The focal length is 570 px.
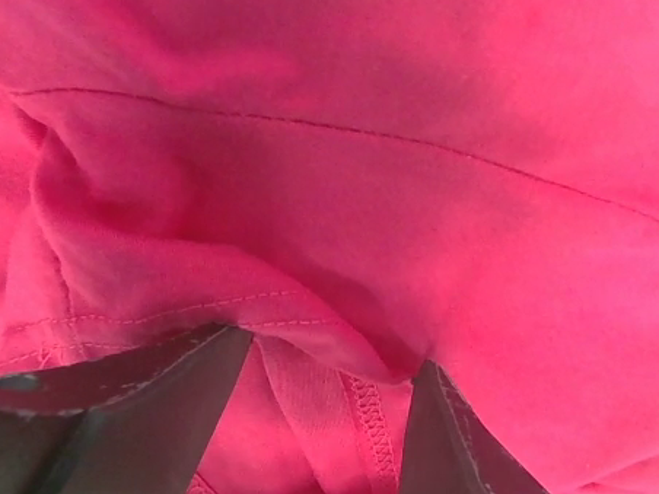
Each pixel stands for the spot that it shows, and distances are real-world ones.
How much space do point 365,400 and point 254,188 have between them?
0.062 meters

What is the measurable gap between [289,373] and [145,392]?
0.067m

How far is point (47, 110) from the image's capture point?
123mm

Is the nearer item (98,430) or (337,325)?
(98,430)

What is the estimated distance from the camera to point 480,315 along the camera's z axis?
14.8 centimetres

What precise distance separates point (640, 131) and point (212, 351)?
0.106 m

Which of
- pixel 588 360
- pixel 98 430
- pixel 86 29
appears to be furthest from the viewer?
pixel 588 360

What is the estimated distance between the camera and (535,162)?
13.0 cm

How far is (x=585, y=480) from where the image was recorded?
163 millimetres

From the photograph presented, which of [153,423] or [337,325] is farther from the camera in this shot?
[337,325]

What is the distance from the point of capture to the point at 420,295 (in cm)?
14.4

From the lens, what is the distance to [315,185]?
0.437 ft

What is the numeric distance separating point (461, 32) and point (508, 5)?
0.010 metres

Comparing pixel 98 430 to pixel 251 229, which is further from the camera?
pixel 251 229

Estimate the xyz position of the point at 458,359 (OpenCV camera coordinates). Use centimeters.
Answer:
(3.5, 3.0, 15.2)

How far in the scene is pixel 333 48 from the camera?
121 mm

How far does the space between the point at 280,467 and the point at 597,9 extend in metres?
0.140

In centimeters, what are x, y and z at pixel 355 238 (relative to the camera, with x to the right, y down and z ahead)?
(0.6, -0.2, 13.8)

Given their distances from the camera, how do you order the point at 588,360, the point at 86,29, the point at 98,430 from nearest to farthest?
the point at 98,430 < the point at 86,29 < the point at 588,360

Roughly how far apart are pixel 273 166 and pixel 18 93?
5.5 centimetres

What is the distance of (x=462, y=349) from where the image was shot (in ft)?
0.495

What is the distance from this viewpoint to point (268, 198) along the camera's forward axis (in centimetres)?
13.5

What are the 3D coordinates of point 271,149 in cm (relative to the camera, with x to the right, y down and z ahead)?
(-1.3, -2.2, 13.0)
